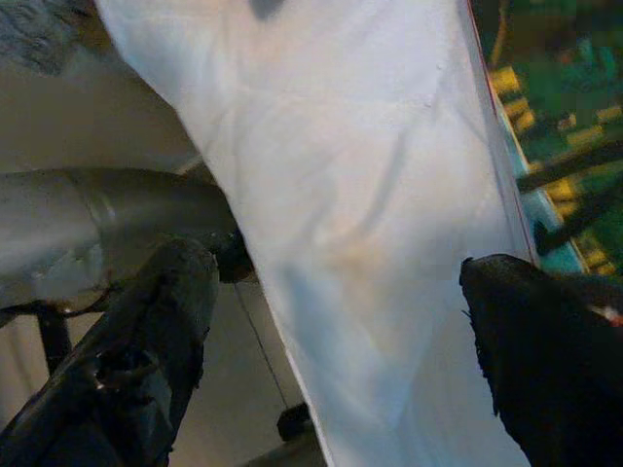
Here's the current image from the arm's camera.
estimated depth of the spot at [615, 257] (mm): 102
depth order the spot at [532, 408] vs the spot at [469, 254] - farther: spot at [469, 254]
measured depth of the spot at [431, 269] (mm): 127
sensor-to-spot at [379, 228] distance (mm): 135
direct distance the spot at [363, 115]–the spot at [532, 408] (mm): 98
farther target (the spot at [363, 115], the spot at [552, 300]): spot at [363, 115]
3D distance between the spot at [379, 228] and the spot at [615, 257] (mm): 65
